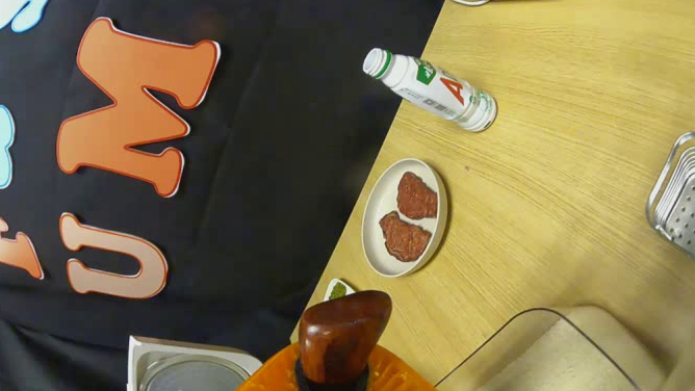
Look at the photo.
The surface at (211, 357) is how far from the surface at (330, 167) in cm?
52.2
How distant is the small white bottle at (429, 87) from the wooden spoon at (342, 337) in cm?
35.8
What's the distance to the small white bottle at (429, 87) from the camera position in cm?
37.4
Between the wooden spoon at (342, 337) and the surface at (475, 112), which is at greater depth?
surface at (475, 112)
